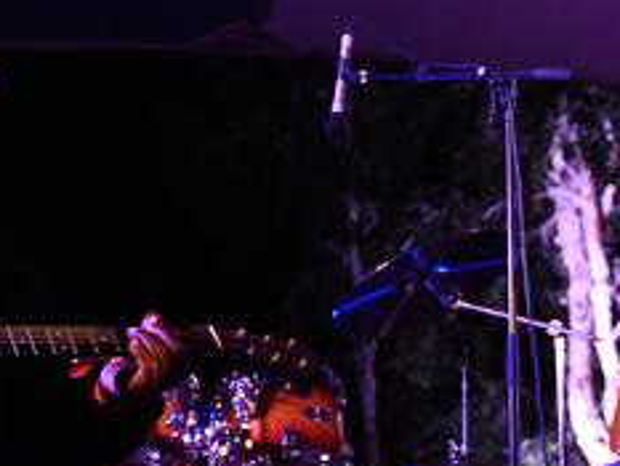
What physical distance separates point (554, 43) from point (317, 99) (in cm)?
209

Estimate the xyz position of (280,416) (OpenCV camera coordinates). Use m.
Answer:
(-0.10, 0.62, 4.63)

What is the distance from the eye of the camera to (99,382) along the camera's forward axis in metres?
3.38

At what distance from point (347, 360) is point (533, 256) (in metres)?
1.29

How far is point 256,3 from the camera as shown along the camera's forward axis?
6581 mm

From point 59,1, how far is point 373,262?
2.71 metres

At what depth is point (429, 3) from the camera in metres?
6.39

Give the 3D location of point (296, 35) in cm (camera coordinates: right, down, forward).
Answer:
(-7, -96, 681)

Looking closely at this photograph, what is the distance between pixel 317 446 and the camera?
466 cm

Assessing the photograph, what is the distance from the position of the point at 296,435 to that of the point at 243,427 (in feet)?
0.61

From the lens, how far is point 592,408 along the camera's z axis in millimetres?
7965

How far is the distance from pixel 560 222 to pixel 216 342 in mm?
5251

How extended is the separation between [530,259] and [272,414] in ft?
13.0

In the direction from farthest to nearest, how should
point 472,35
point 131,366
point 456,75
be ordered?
1. point 472,35
2. point 456,75
3. point 131,366

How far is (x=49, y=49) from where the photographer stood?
697 cm

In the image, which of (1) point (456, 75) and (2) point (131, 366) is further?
(1) point (456, 75)

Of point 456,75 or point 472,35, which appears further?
point 472,35

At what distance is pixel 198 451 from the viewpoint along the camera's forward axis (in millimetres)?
4542

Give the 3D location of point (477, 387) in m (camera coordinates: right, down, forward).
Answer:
(0.99, 0.92, 8.21)

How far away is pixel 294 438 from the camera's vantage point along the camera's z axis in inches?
181

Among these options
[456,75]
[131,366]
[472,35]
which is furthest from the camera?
[472,35]

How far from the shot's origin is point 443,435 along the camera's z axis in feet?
26.6
